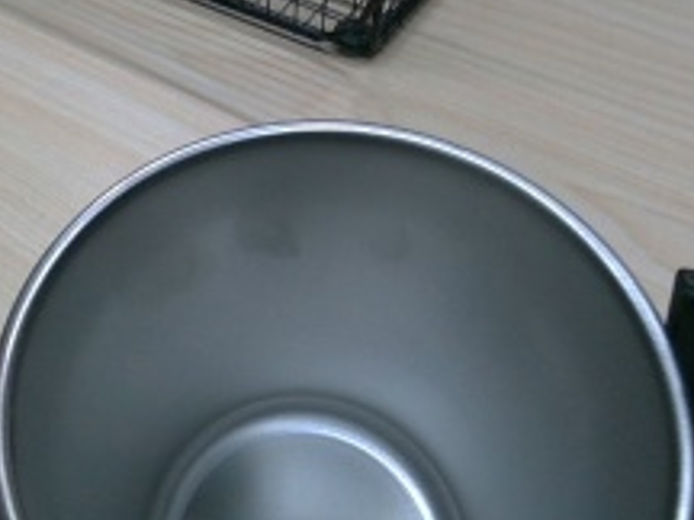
depth reading for the spot at pixel x=428, y=383: 4 inches
farther one between the spot at pixel x=223, y=110 and the spot at pixel x=310, y=190: the spot at pixel x=223, y=110
camera-to-spot at pixel x=303, y=467 distance: 4 inches
